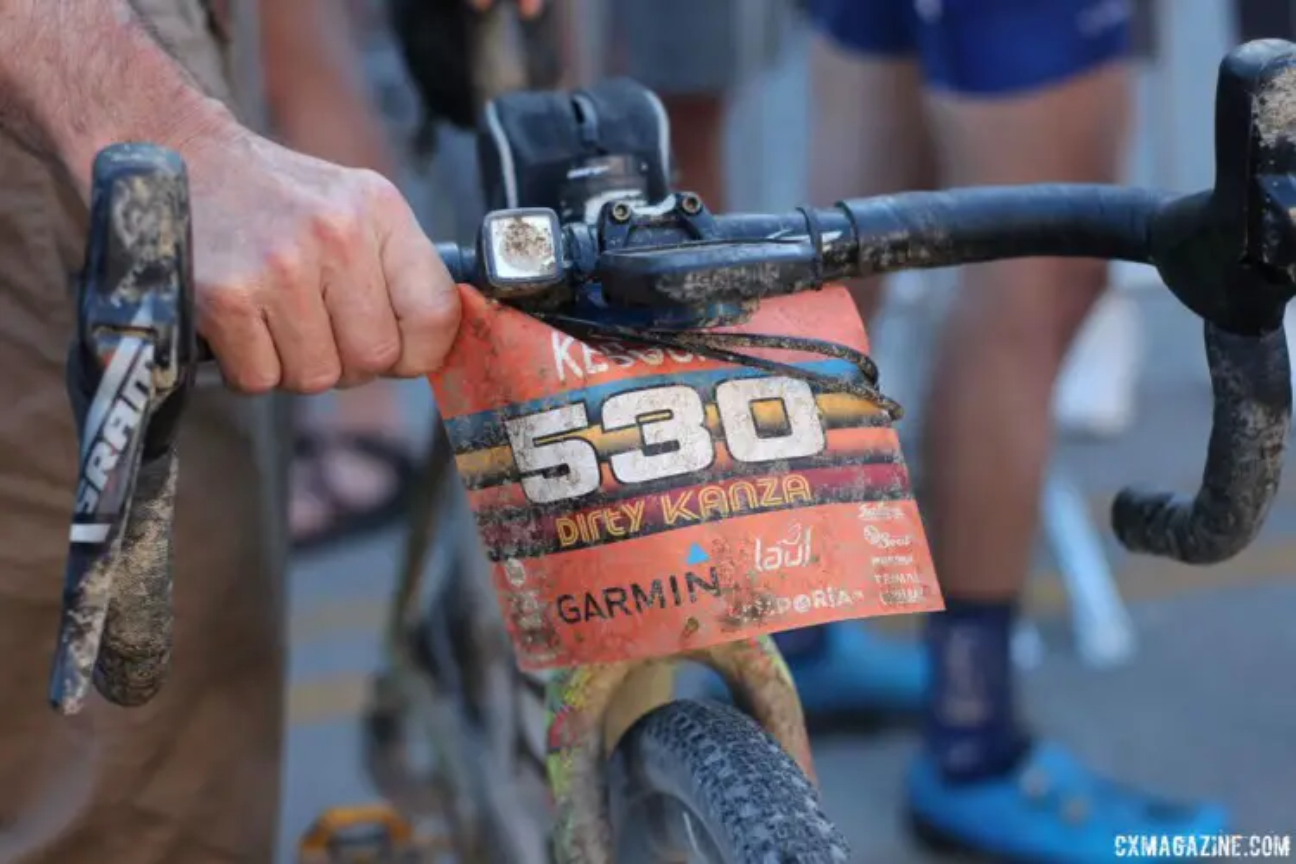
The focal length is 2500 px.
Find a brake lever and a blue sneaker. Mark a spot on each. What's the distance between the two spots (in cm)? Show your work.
Brake lever: pixel (128, 429), depth: about 84.4 cm
Blue sneaker: pixel (856, 678), depth: about 174.2 cm
Gap in the image plane: about 36.4 cm
Depth gap = 174.2 - 84.4 = 89.8 cm
Total distance = sqrt(gap in the image plane^2 + depth gap^2) = sqrt(36.4^2 + 89.8^2) = 96.9 cm
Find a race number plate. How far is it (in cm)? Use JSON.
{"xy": [678, 489], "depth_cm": 90.9}
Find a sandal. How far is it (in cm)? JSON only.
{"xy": [334, 493], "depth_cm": 218.8}
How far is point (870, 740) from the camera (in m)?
1.736
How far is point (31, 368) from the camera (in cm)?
109.5
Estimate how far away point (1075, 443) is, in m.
2.421
